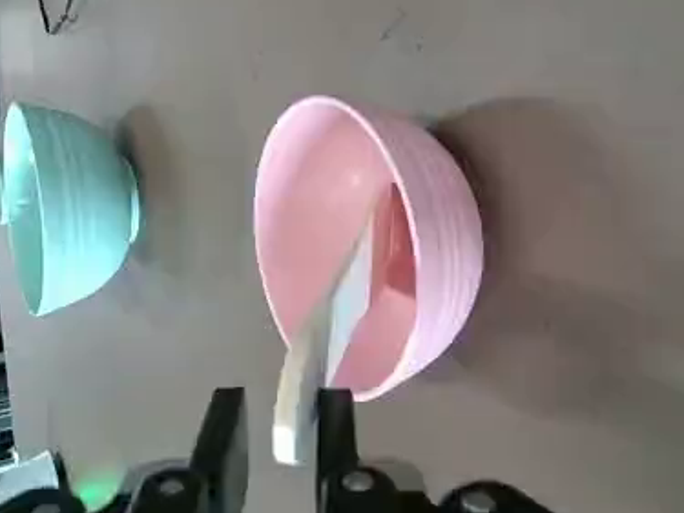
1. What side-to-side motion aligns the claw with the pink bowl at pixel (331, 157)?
0.4 inches right
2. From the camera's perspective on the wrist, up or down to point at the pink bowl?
up
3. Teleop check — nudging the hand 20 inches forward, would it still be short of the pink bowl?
no
